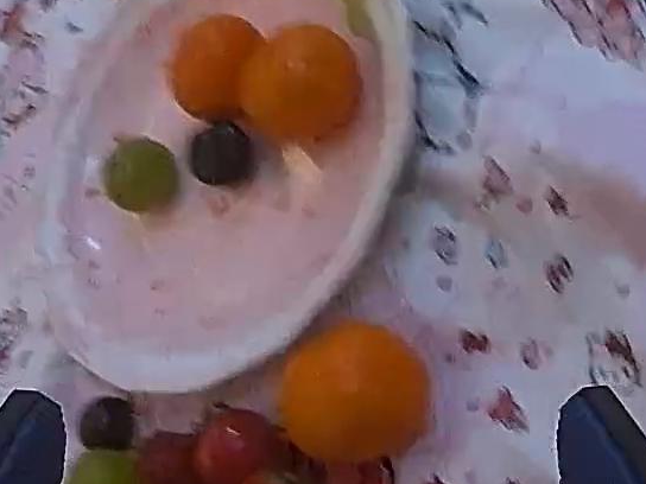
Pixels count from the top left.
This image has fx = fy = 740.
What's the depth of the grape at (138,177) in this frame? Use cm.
29.7
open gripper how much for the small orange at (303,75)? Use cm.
4.3
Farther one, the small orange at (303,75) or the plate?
plate
